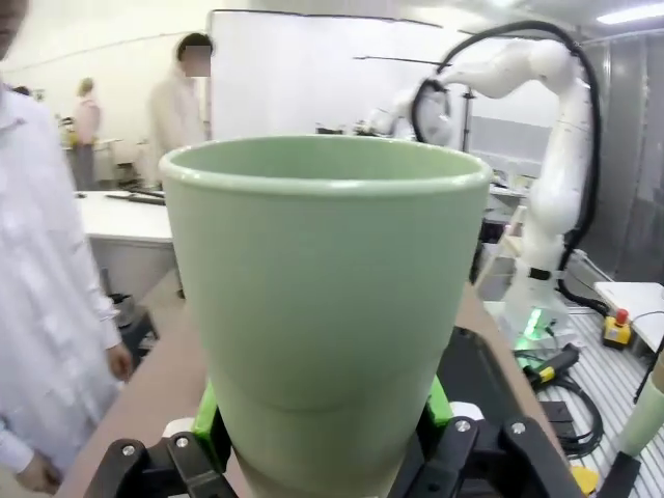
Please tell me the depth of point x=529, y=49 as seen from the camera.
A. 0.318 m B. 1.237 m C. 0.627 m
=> C
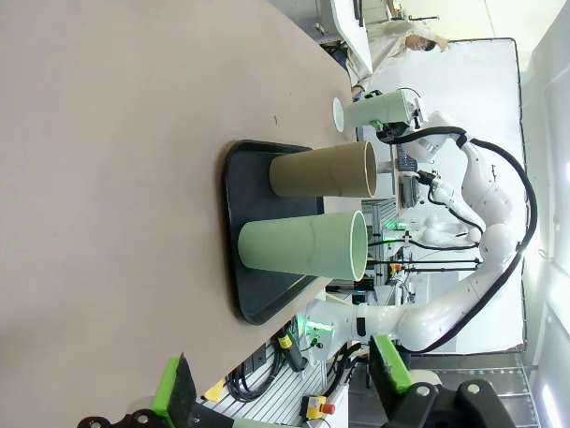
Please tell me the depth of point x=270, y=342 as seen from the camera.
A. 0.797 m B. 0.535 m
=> A
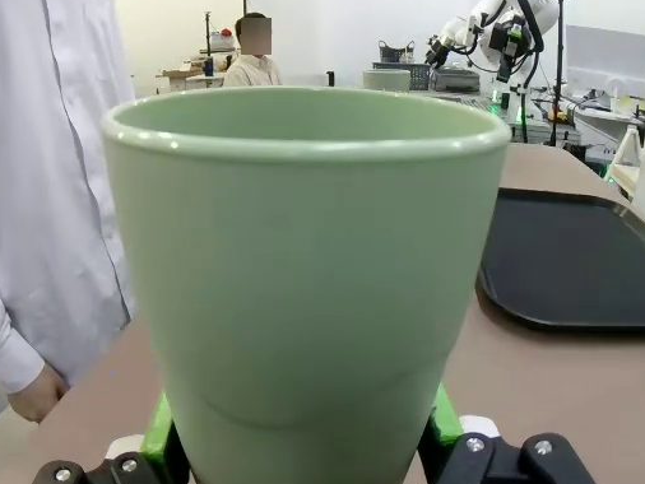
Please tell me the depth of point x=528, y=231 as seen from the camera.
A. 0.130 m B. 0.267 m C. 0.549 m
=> C
